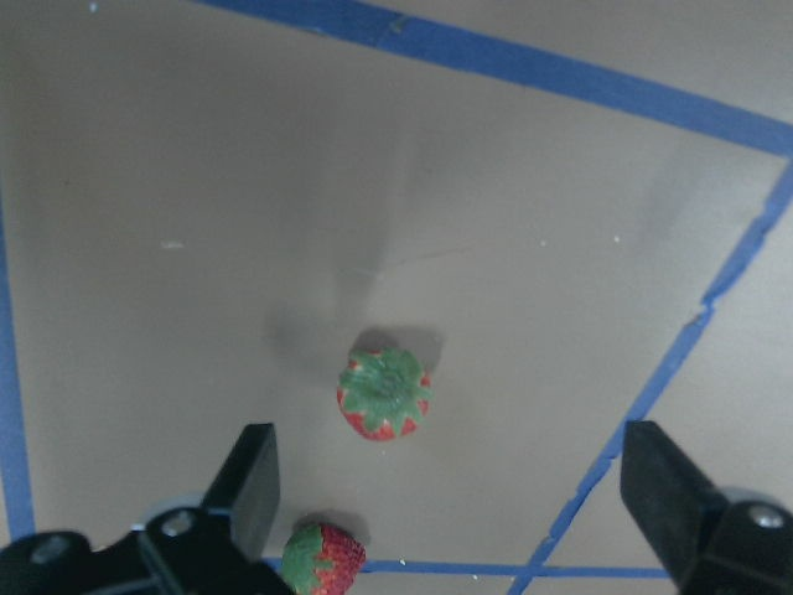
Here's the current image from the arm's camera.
How much should the end effector move right or left, up or down, and forward or back to get to the strawberry near (324, 560)?
A. 0.047 m to the right, 0.086 m up, 0.063 m forward B. 0.047 m to the left, 0.086 m down, 0.063 m forward C. 0.047 m to the right, 0.086 m down, 0.063 m forward D. 0.047 m to the left, 0.086 m up, 0.063 m forward

B

